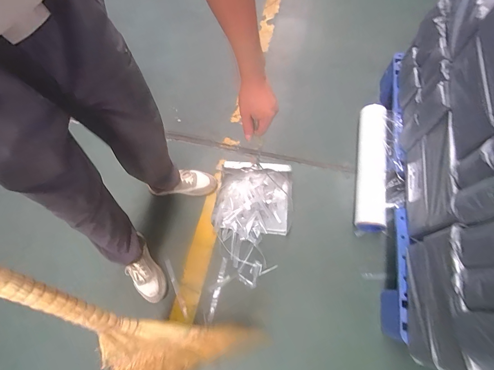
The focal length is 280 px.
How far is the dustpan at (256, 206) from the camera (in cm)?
102.0
